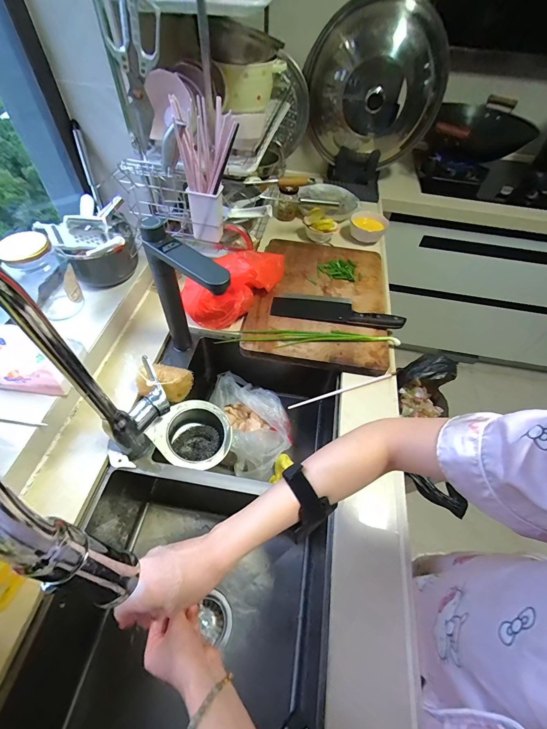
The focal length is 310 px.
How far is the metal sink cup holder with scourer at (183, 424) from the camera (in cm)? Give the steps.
Edge pixels: (166, 460), (222, 411)
True size ≈ 14.3 cm
Size in the image = √((222 - 166)² + (460 - 411)²) = 74 px
Distance from the camera = focal length · true size / size in the image = 310 · 14.3 / 74 = 59.9 cm
